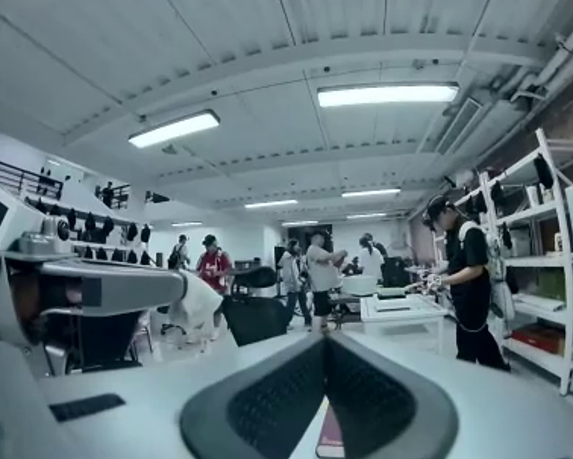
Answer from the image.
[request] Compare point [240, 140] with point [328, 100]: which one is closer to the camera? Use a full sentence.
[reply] Of point [240, 140] and point [328, 100], the one in front from the camera's view is point [328, 100].
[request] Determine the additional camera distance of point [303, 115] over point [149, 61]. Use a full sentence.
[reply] The distance from the camera to point [303, 115] exceeds that to point [149, 61] by 0.91 m.
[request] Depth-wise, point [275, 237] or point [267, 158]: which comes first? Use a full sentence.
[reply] Out of point [275, 237] and point [267, 158], closest to the camera is point [267, 158].
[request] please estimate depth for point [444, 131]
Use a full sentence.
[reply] The distance from the camera to point [444, 131] comes out to 2.57 m.
